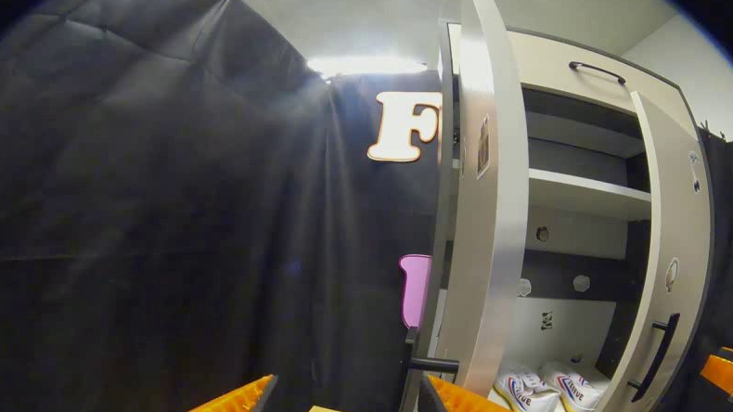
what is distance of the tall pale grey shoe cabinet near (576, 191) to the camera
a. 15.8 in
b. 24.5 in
a.
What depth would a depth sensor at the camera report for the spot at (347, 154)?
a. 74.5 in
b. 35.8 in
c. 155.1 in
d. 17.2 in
b.
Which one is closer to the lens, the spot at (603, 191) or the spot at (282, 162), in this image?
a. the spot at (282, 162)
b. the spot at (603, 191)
b.
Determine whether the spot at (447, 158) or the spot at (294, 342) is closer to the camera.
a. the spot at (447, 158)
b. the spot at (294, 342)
a.
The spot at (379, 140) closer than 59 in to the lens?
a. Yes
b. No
a.
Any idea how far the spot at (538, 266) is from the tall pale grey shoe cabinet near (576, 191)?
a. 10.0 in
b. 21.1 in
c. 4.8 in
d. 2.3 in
a.
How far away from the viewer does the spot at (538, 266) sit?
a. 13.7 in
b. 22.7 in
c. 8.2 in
b.
